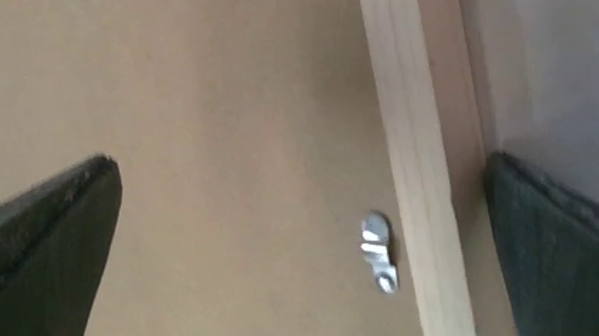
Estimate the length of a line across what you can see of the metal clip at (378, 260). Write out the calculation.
Real span ≈ 2.3 cm
Edge pixels: (371, 213), (384, 292)
Span in pixels = √((384 - 371)² + (292 - 213)²) = 80 px
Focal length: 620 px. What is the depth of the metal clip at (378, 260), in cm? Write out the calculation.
Distance = focal length × real span / span in pixels = 620 × 2.3 / 80 = 17.8 cm
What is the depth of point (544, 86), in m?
0.138
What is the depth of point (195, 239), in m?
0.218
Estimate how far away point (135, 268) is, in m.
0.247
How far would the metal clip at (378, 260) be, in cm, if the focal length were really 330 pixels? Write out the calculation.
Distance = focal length × real span / span in pixels = 330 × 2.3 / 80 = 9.5 cm
